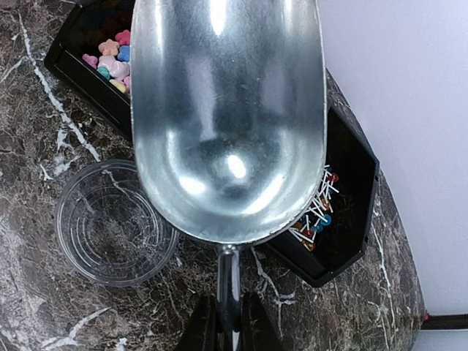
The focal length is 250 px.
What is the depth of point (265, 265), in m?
0.256
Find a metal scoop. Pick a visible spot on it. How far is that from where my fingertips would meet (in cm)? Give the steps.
Where the fingertips would meet: pixel (227, 303), depth ~ 9.4 cm
Metal scoop: pixel (228, 72), depth ~ 8.1 cm
Forward = object depth - fingertip depth = 8.1 - 9.4 = -1.3 cm
Right of the fingertips ~ 0.0 cm
Down from the fingertips ~ -8.7 cm
Distance = sqrt(forward**2 + right**2 + down**2) = sqrt((-1.3)**2 + 0.0**2 + (-8.7)**2) = 8.8 cm
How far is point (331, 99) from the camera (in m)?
0.434
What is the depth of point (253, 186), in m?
0.088
